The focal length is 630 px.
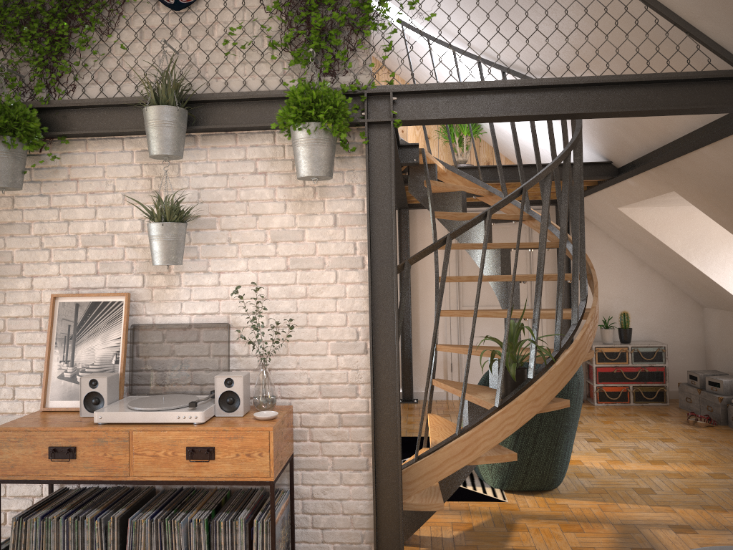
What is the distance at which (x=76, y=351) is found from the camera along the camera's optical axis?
3.19 m

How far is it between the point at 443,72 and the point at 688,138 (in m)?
2.99

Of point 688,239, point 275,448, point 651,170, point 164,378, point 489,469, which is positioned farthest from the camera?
point 688,239

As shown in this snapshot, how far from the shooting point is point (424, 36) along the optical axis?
546cm

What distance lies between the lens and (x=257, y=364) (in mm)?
3202

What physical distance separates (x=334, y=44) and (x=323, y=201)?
778mm

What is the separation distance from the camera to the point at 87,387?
2990mm

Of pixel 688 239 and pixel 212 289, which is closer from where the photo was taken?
pixel 212 289

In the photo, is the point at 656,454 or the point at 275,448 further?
the point at 656,454

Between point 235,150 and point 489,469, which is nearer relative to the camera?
point 235,150

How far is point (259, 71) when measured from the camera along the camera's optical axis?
325 cm

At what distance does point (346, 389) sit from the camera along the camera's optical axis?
3.16 meters

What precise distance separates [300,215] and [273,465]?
3.95ft

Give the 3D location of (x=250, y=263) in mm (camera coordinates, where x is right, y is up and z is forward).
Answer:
(-591, -81, 3220)

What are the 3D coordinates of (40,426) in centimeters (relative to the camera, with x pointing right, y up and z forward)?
(-145, -80, 283)

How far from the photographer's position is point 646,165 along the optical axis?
467 centimetres

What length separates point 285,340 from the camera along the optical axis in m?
3.19

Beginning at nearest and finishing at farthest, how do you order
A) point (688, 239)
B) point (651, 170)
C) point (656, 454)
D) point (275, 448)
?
point (275, 448)
point (651, 170)
point (656, 454)
point (688, 239)

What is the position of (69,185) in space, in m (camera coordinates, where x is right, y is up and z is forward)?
(-1.55, 0.33, 3.31)

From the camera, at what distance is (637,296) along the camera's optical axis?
7640mm

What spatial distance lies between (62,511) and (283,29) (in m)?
2.53

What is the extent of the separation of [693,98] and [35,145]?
3.23 m

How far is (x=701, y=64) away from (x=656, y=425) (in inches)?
169
